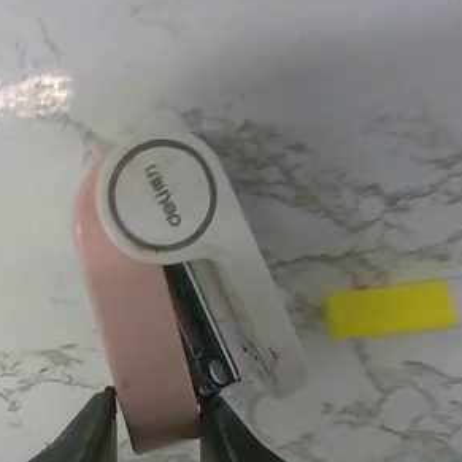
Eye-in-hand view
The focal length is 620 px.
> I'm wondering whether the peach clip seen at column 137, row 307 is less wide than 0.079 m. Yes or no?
yes
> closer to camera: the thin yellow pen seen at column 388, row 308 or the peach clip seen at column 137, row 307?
the peach clip
